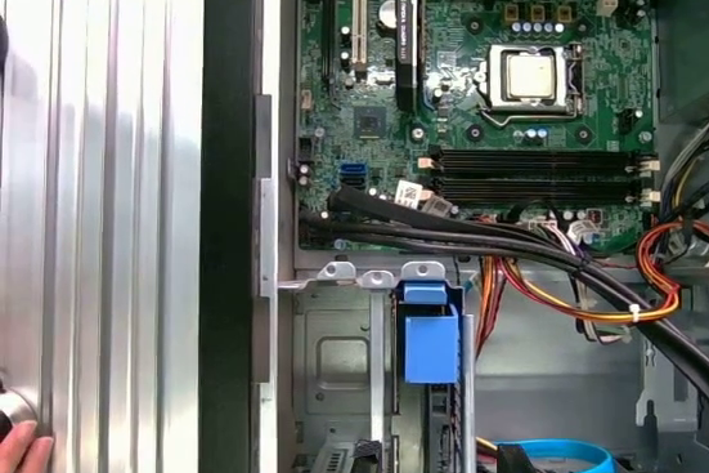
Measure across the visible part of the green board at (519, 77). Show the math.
Physical size ≈ 24.3 cm
Endpoints: (300, 77), (651, 77)
Apparent size = 651 − 300 = 351 px
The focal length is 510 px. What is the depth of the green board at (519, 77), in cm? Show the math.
Depth = focal length × physical size ÷ apparent size = 510 × 24.3 ÷ 351 = 35.3 cm
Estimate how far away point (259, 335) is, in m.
0.185
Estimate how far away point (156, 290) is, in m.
0.351
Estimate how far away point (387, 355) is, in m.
0.209
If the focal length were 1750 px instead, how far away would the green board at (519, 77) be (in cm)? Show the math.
Depth = focal length × physical size ÷ apparent size = 1750 × 24.3 ÷ 351 = 121.2 cm
